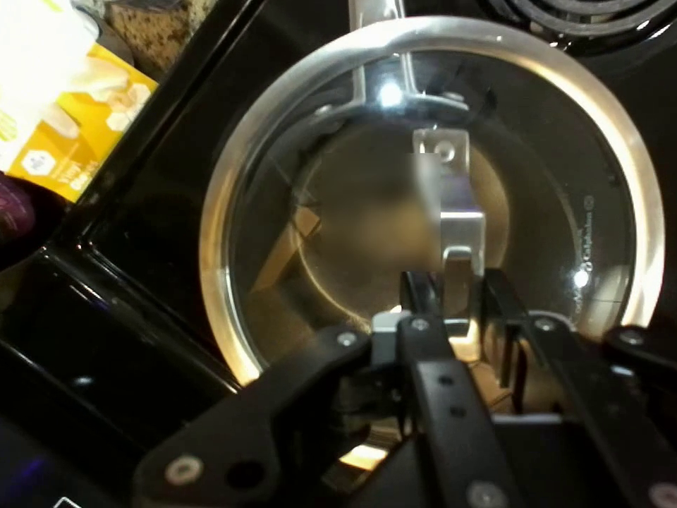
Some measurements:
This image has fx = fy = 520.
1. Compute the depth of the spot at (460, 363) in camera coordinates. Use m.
about 0.104m
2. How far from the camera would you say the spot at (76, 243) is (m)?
about 0.406m
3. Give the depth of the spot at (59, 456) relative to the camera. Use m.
about 0.283m
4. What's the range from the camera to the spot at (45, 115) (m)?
about 0.378m
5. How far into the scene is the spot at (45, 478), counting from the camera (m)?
about 0.272m
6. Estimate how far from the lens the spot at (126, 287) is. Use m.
about 0.415m
